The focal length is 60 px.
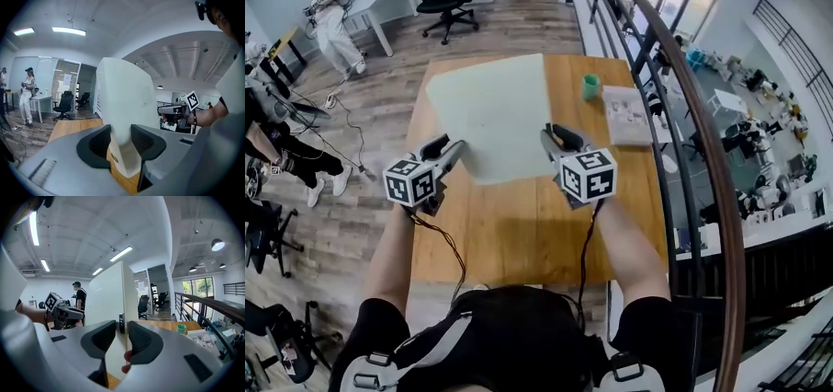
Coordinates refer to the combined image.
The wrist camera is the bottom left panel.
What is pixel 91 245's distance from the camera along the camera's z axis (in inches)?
86.69

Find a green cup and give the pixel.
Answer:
(181, 329)

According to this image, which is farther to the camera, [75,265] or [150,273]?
[150,273]

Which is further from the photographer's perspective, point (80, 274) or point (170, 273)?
point (80, 274)

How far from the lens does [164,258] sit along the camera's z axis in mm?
2098

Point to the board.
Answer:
(107, 295)

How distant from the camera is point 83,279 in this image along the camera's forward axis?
14.367 feet

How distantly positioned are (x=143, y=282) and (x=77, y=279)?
4.99 m

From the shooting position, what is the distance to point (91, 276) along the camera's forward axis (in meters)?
4.68

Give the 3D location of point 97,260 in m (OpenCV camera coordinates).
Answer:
(-1.747, -2.223, 3.564)

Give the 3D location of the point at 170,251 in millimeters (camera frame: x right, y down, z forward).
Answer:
(1514, -1299, 1282)

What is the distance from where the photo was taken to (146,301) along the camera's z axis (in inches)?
97.25

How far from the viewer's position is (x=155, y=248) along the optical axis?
89.26 inches

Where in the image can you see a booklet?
(202, 339)

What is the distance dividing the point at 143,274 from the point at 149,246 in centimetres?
160.9

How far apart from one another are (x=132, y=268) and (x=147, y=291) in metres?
1.55

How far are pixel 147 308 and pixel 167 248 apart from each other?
2876 millimetres

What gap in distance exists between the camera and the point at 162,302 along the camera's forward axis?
2839mm

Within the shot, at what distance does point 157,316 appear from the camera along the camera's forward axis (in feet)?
7.34

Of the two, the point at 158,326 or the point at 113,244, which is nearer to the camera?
the point at 158,326
